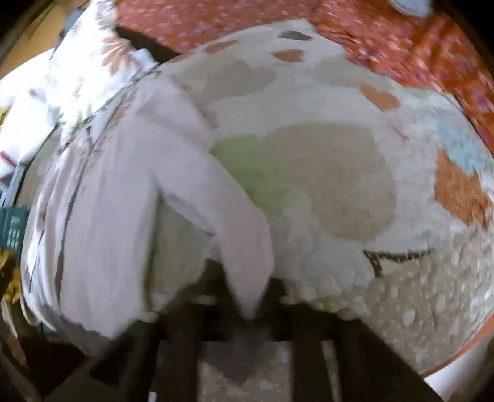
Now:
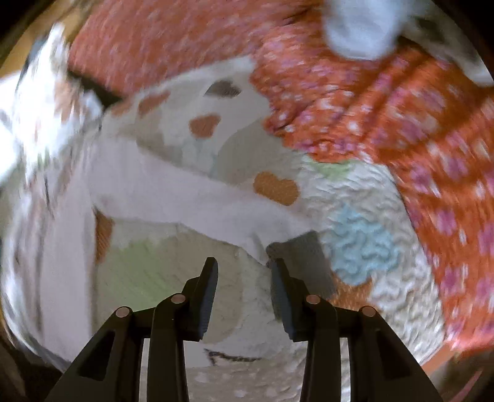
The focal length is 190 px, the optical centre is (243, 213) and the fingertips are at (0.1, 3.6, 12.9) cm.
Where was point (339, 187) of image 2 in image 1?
[427, 105]
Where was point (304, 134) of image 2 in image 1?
[384, 66]
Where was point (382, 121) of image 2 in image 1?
[441, 60]
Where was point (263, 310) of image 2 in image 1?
[420, 190]
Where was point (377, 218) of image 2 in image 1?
[461, 132]
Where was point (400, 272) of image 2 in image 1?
[490, 173]
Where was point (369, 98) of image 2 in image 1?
[427, 43]
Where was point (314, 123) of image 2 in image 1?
[390, 59]
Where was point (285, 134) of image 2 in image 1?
[369, 64]
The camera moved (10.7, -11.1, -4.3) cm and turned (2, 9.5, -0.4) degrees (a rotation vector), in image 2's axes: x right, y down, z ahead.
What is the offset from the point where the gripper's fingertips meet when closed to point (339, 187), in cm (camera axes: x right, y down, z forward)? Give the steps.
Match in image 1: (427, 105)
Lens distortion: too large to triangulate
Depth by eye ~ 22.0 cm
Right of the camera ~ 12.2 cm
Down from the camera ~ -3.3 cm
Offset = (right, down, depth) - fingertips = (12.2, -3.3, 22.0) - (0.1, 3.6, 12.9) = (12.1, -6.9, 9.1) cm
Is that point where the fingertips would close? no
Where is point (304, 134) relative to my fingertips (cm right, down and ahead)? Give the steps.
Match in image 1: (384, 66)
Lens distortion: too large to triangulate
Depth by eye ~ 24.2 cm
Right of the camera ~ 8.5 cm
Down from the camera ~ -11.0 cm
Offset = (right, down, depth) - fingertips = (8.5, -11.0, 24.2) - (0.1, 3.6, 12.9) = (8.4, -14.6, 11.3) cm
Is that point where the fingertips would close? no
